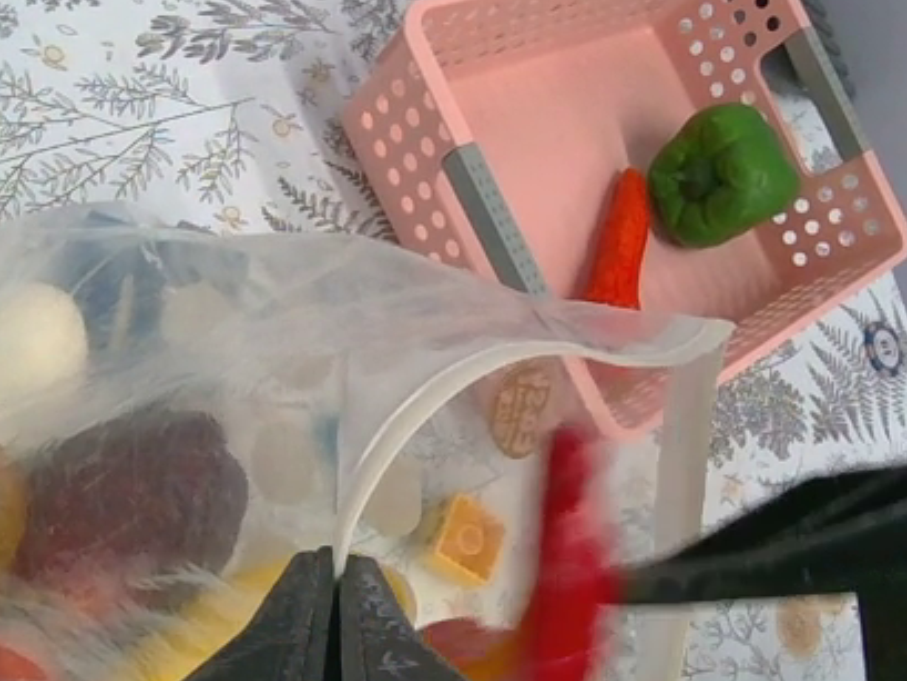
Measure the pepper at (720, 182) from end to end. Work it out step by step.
Physical size: about 6.9 cm
Edges: (685, 122), (748, 229)
Size in the image = sqrt((748 - 685)^2 + (229 - 122)^2) = 124 px
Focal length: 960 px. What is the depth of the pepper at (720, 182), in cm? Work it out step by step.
Depth = focal length * physical size / size in the image = 960 * 6.9 / 124 = 53.4 cm
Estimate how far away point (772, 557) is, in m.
0.178
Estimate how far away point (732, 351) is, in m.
0.493
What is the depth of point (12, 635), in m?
0.269
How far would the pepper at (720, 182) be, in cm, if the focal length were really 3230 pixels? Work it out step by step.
Depth = focal length * physical size / size in the image = 3230 * 6.9 / 124 = 179.7 cm
